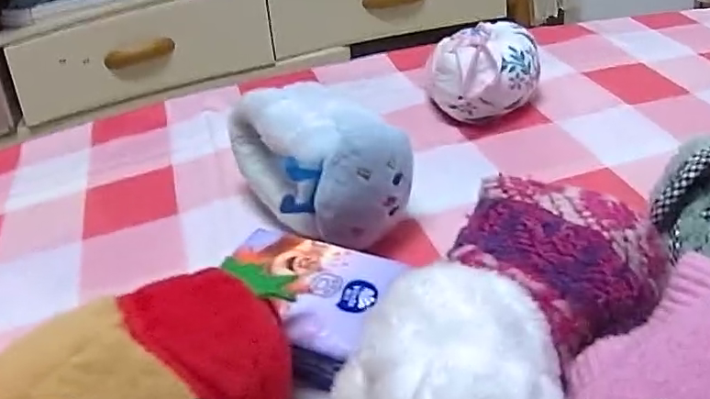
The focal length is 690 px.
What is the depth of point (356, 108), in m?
0.283
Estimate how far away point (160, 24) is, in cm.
113.8
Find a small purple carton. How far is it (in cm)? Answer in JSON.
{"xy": [327, 302], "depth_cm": 22.4}
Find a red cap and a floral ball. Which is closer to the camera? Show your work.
Red cap: pixel (217, 344), depth: about 17.3 cm
Floral ball: pixel (485, 69), depth: about 35.2 cm
Compare the depths: 17.3 < 35.2
Closer to the camera: red cap
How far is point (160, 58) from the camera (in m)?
1.173
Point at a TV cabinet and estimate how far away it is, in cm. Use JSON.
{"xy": [164, 9], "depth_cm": 112.8}
